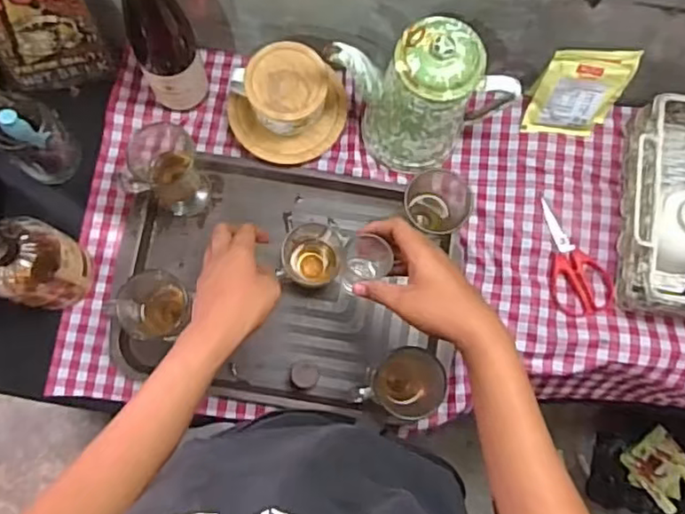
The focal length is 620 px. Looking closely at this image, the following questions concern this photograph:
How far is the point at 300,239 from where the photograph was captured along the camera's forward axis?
77.9cm

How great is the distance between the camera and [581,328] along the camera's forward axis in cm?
76.7

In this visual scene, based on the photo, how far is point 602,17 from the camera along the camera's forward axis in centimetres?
67.2

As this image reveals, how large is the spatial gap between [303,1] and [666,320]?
0.580 metres

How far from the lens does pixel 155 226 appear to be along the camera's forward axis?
0.791 m

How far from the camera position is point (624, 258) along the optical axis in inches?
30.76

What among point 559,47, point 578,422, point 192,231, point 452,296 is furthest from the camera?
point 578,422

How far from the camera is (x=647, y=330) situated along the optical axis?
765 millimetres

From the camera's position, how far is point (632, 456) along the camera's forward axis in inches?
50.75

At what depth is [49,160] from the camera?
0.756m

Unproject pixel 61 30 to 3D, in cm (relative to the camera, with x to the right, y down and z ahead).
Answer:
(-34.3, -27.6, 73.5)

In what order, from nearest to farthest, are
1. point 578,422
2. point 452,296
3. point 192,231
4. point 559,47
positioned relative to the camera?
point 452,296 → point 559,47 → point 192,231 → point 578,422

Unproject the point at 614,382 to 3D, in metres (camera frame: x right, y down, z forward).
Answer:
(0.348, 0.160, 0.809)

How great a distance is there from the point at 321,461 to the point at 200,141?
1.712 ft

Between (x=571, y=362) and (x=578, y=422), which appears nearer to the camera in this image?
(x=571, y=362)

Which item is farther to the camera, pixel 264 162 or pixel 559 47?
pixel 264 162

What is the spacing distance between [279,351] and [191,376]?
0.925 feet

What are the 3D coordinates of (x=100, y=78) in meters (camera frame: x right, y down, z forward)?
(-0.326, -0.240, 0.814)

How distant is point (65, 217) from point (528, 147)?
0.623 metres

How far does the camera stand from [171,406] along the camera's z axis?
486 mm

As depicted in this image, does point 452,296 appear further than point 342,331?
No

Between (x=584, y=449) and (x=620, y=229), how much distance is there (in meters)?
0.815

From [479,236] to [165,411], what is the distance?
1.569 feet
